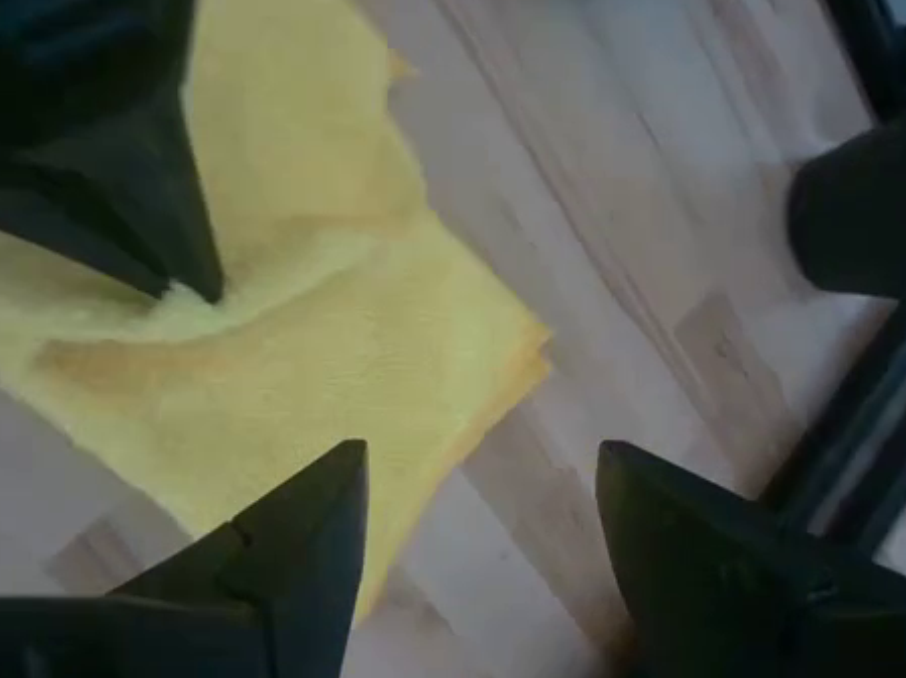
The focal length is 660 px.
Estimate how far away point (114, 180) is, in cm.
13.2
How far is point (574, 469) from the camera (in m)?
0.29
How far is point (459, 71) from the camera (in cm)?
27.6
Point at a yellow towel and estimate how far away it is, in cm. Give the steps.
Location: (368, 340)
Endpoints: (117, 472), (392, 123)
Apparent size = √((392 - 117)² + (472 - 123)²) = 444 px
Physical size ≈ 16.3 cm
Depth = focal length · physical size / apparent size = 660 · 16.3 / 444 = 24.2 cm
